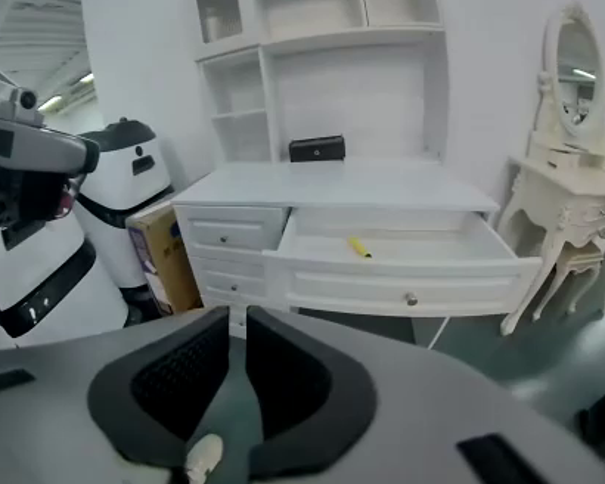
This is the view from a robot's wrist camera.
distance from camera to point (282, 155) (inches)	40
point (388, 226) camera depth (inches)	26
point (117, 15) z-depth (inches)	24
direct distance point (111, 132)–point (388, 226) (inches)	45
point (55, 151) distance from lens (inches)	3
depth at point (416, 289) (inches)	17
